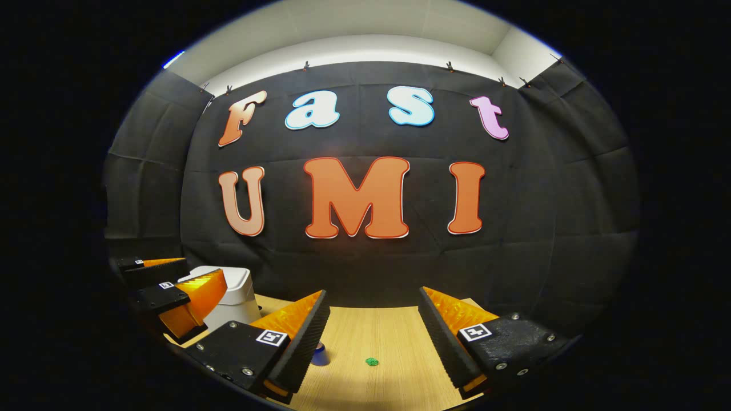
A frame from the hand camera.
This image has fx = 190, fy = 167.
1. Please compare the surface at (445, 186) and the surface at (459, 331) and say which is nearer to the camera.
surface at (459, 331)
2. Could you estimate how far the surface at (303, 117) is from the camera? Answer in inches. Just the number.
24.4
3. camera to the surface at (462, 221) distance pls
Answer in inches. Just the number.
24.1
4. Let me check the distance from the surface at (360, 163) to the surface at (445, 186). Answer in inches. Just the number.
12.4
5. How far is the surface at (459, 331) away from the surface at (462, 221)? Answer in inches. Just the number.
24.8
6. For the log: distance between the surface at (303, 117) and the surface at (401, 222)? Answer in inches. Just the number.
23.5
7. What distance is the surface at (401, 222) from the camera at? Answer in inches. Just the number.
24.2
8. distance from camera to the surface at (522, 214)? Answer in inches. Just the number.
23.5
